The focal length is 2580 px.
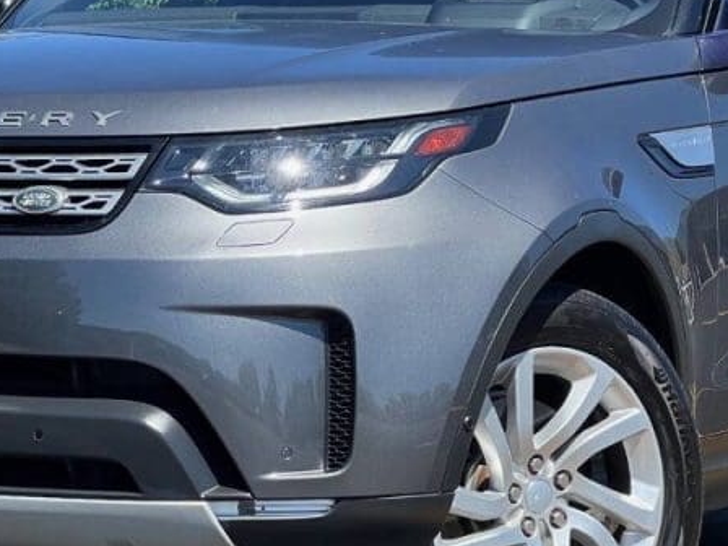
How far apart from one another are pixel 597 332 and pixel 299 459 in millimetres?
808

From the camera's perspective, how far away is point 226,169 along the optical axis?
465 cm

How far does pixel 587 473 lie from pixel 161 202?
1.20 m

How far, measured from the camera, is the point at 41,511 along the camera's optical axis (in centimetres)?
463

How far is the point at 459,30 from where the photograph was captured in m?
5.54

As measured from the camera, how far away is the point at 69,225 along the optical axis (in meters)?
4.64

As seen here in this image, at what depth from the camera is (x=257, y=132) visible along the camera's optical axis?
4678 millimetres

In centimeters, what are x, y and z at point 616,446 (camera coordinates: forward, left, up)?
(529, -52, -35)

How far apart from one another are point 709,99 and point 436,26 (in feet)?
2.01

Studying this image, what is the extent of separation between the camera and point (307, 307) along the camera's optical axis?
15.0 ft

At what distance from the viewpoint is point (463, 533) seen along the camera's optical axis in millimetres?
4999

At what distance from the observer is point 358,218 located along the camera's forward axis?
4.64 metres

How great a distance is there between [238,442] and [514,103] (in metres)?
0.90

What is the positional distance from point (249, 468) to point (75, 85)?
81 centimetres

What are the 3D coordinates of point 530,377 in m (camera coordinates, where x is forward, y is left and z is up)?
(4.99, -0.32, -0.20)

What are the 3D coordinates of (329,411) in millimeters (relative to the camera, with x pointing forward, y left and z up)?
(4644, 63, -250)

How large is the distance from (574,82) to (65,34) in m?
1.15

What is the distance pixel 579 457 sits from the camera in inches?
202
